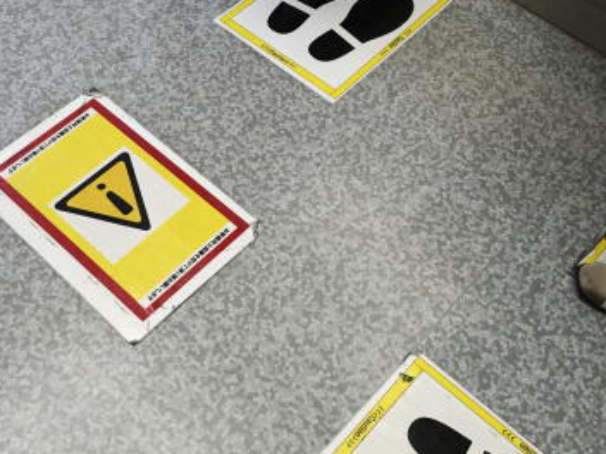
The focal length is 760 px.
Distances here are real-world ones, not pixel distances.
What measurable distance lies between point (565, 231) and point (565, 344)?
8.5 inches

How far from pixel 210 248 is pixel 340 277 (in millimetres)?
219

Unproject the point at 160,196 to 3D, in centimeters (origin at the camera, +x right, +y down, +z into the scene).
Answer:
(-25, -5, 131)

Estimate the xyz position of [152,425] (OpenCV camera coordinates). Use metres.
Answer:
(-0.23, 0.30, 1.11)

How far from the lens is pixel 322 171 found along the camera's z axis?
4.62ft

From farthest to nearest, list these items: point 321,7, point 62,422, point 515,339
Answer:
point 321,7 > point 515,339 > point 62,422

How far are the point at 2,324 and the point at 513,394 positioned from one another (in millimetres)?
797

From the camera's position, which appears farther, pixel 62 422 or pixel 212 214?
pixel 212 214

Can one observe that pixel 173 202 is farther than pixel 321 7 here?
No

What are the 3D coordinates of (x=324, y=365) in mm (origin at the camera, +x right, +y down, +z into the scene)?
(25, 215, 1211)

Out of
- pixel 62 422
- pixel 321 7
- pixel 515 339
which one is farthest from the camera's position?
pixel 321 7

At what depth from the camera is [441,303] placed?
1.31m

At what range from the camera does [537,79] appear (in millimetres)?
1616

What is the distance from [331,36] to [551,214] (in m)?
0.54

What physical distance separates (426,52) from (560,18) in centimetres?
30

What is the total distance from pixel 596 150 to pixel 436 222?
362mm

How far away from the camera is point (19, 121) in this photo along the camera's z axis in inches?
53.3

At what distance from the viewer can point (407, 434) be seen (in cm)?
117

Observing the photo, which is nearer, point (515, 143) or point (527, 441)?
point (527, 441)

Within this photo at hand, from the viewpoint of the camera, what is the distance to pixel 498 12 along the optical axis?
1708 mm

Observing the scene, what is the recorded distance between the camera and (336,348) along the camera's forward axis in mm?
1230

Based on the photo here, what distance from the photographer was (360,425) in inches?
46.0

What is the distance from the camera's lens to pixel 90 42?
1.48 m
